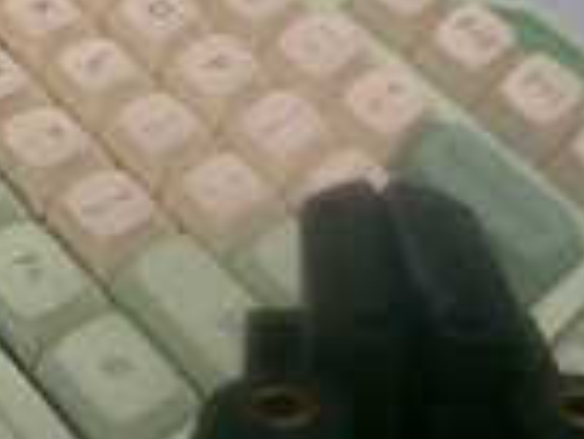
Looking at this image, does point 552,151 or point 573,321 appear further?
point 552,151

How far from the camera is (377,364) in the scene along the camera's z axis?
0.255 feet

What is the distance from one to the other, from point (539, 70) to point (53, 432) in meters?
0.117

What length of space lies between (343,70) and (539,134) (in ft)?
0.135

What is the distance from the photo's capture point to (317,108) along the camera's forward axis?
0.615 feet

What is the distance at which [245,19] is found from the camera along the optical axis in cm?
19.4

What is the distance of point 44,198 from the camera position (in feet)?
0.547

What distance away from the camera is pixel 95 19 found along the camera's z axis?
19.7 centimetres

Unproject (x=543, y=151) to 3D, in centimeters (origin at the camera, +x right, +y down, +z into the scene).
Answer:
(5.0, -1.4, 18.5)

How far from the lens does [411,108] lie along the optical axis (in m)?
0.183

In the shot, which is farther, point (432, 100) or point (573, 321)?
point (432, 100)

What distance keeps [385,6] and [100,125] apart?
6.6cm

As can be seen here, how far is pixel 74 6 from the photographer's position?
19.2 centimetres

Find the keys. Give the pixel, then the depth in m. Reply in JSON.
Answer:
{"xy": [253, 129], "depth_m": 0.179}

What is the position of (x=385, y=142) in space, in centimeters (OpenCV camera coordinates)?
(1.8, -1.5, 18.1)

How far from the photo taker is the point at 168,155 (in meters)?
0.173
